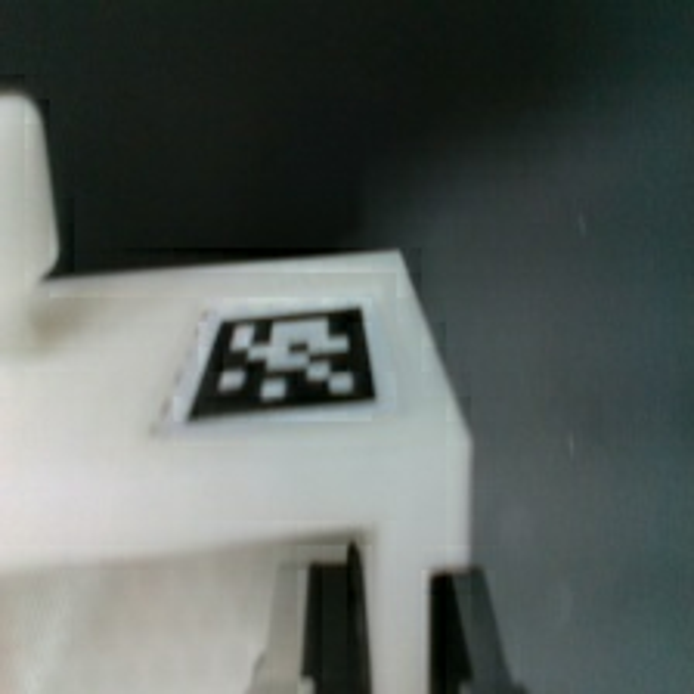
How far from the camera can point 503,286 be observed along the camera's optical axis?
0.103 m

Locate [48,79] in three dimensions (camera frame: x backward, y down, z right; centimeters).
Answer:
(-8.4, -2.5, -5.2)

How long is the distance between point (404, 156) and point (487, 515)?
0.052 metres

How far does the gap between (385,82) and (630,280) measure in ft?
0.198

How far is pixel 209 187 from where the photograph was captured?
0.090 metres

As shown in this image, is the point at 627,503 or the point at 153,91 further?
the point at 627,503

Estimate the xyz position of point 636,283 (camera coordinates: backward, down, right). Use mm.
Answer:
(-108, -7, 62)

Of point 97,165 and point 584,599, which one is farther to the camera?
point 584,599

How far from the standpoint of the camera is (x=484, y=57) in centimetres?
9.3

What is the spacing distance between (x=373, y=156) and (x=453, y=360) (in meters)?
0.031

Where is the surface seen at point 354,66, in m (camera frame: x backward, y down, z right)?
(-0.090, -0.028, 0.001)

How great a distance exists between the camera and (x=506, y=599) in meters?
0.121

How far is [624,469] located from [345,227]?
3.00 inches

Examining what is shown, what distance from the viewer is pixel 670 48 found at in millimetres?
98

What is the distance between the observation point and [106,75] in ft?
0.277

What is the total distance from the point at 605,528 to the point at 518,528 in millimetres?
23

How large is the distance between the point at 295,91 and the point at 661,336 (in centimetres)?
8.7

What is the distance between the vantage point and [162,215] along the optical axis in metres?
0.090

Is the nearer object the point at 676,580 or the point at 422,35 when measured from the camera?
the point at 422,35

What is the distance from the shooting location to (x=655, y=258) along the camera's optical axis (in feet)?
0.352

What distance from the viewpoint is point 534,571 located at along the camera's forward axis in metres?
0.120
